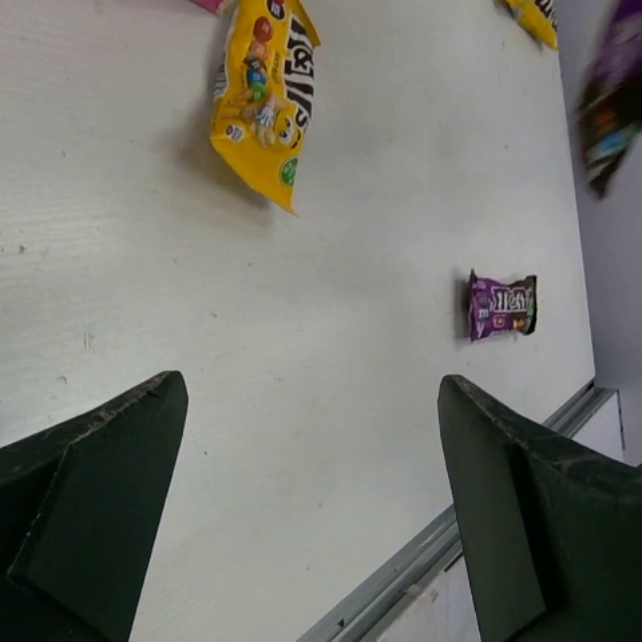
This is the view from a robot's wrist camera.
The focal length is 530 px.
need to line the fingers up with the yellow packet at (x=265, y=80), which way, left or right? left
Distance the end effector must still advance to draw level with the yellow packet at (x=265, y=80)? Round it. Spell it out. nineteen centimetres
